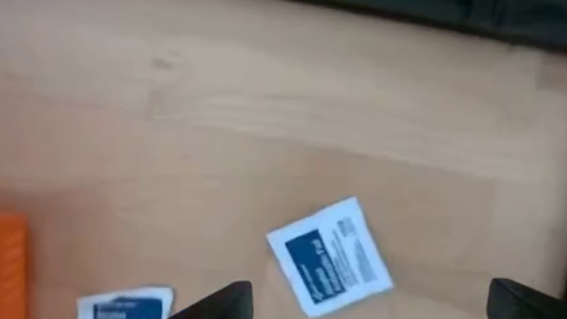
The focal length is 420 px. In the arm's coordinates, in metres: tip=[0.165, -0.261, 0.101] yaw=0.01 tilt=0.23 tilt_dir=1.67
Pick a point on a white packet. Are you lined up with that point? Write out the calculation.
White packet: pixel (333, 268)
Spot straight below the gripper: (355, 233)
Error right in the image ≈ -0.011 m
Error up in the image ≈ -0.018 m
Image right, in the arm's axes = (cos(yaw), sin(yaw)) = (cos(0.01), sin(0.01)) = (1.000, 0.010)
Image up, in the arm's axes = (-sin(yaw), cos(yaw)) = (-0.010, 1.000)
Move = error right · image right + error up · image up = -0.011 · (1.000, 0.010) + (-0.018) · (-0.010, 1.000) = (-0.011, -0.018) m
Target = tip + move = (0.165, -0.261) + (-0.011, -0.018) = (0.154, -0.279) m
Distance to move = √((-0.011)² + (-0.018)²) = 0.021 m
Lined up (within 0.02 m)? 0.021 ≥ 0.02, so no
